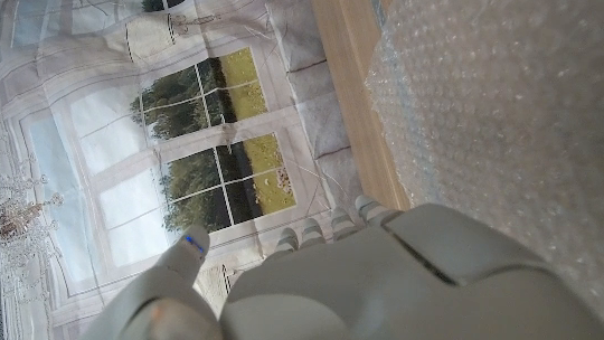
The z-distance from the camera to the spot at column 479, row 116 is 16.4 cm.
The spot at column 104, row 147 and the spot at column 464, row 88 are 59.3 cm apart.
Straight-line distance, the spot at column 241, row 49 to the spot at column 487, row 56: 49.2 cm.
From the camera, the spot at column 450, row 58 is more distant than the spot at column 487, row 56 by 2.9 cm.
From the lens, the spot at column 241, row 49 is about 54.0 cm away.
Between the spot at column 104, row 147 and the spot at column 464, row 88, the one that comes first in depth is the spot at column 464, row 88.
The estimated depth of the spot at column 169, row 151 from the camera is 46.1 cm.
